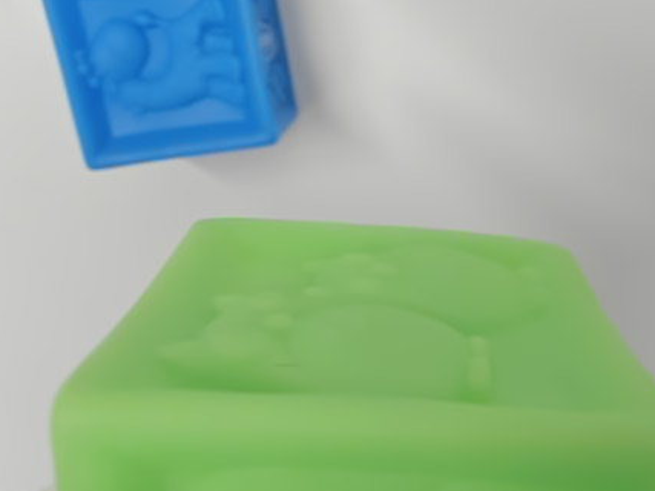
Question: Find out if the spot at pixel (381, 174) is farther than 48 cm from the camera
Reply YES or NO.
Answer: NO.

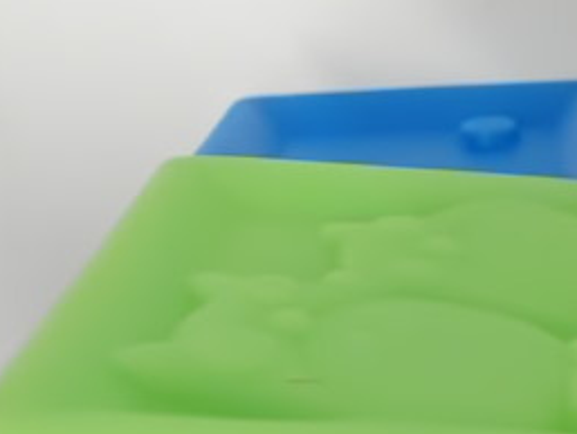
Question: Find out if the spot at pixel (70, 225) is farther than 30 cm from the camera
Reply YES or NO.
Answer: NO.

